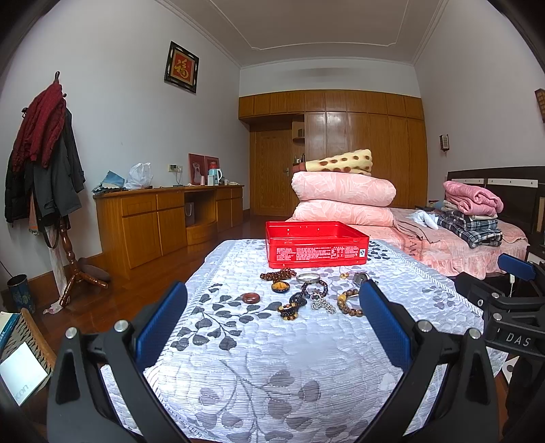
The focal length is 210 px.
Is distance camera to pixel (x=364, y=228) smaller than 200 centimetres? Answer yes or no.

yes

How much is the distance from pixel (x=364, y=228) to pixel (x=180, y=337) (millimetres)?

1122

